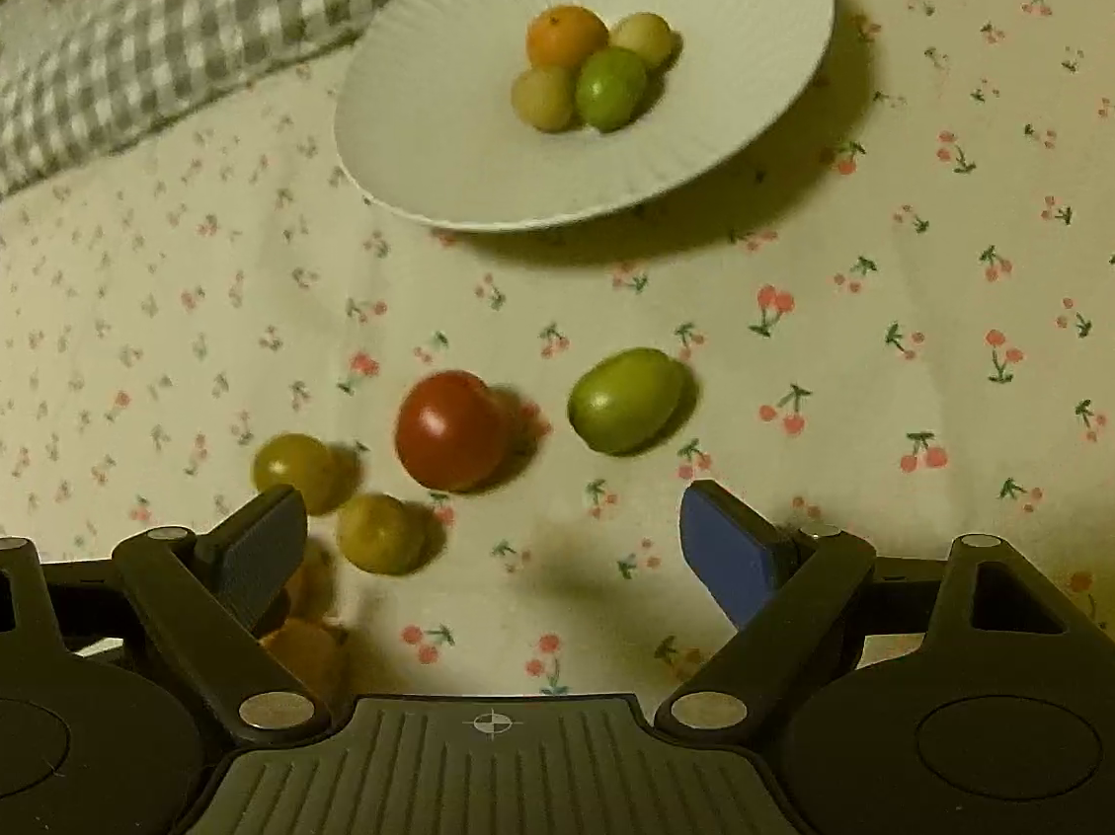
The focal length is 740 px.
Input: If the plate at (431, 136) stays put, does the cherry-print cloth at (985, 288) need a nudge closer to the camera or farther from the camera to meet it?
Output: Farther.
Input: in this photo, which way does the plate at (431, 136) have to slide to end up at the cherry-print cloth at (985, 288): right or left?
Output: Right.
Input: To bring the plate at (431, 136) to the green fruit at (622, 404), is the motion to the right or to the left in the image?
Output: Right.
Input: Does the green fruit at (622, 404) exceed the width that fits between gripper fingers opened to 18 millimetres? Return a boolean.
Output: True
